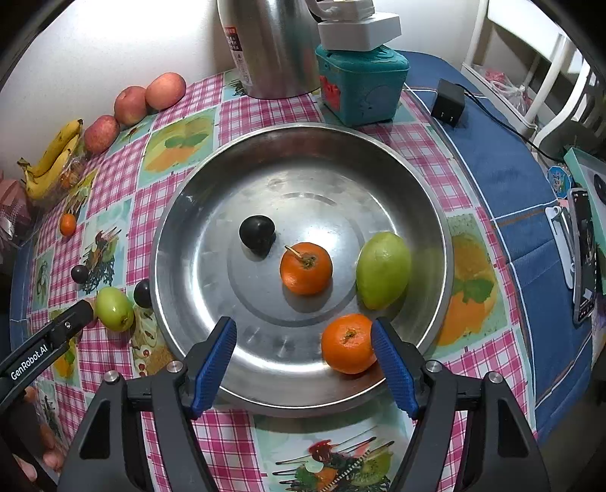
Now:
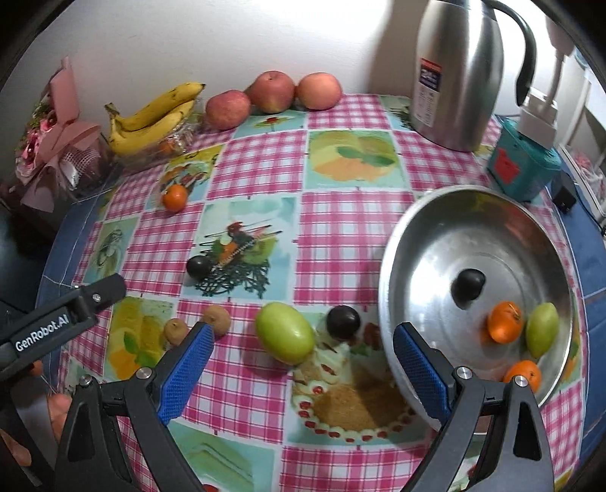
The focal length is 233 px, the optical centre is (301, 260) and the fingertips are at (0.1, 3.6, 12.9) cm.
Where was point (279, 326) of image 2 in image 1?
[103, 306]
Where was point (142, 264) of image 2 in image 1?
[58, 283]
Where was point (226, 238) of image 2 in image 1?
[94, 246]
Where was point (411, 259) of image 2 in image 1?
[196, 224]
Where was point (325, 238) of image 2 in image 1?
[144, 226]
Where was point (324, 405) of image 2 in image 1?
[152, 365]
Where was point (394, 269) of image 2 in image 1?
[163, 242]
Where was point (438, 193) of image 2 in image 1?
[216, 153]
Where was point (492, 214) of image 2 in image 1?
[299, 149]
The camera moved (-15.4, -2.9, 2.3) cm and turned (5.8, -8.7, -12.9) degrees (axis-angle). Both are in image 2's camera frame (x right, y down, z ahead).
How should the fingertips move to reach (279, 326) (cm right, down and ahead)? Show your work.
Same point in image 1: (103, 306)
Lens distortion: too large to triangulate
Depth ≈ 15.7 cm
Right of the camera ≈ -1.6 cm
Down from the camera ≈ 4.6 cm
Offset = (right, down, depth) - fingertips = (-1.6, 4.6, 15.7) - (0.1, 3.6, 12.9) = (-1.7, 1.0, 2.8) cm
If I closed now, would that point be between the fingertips? no
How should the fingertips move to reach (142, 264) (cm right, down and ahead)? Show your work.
Same point in image 1: (58, 283)
Lens distortion: too large to triangulate
Depth ≈ 24.8 cm
Right of the camera ≈ -20.4 cm
Down from the camera ≈ 0.6 cm
Offset = (right, down, depth) - fingertips = (-20.4, 0.6, 24.8) - (0.1, 3.6, 12.9) = (-20.5, -3.0, 11.9) cm
If I closed now, would that point be between the fingertips? no
